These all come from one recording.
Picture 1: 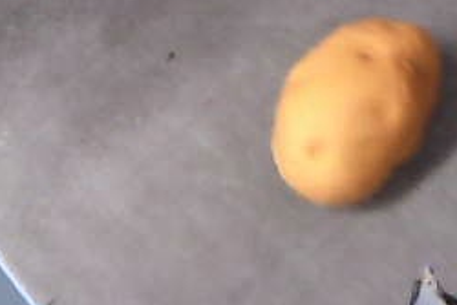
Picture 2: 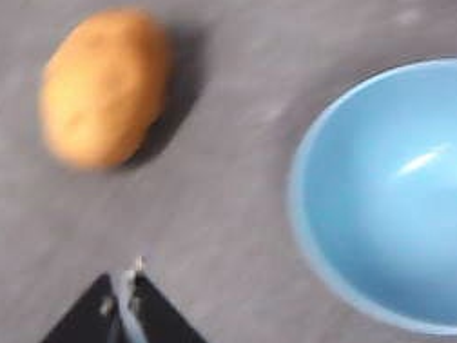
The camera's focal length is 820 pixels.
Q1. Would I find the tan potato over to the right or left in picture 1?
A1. Right

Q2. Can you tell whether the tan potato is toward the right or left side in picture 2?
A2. Left

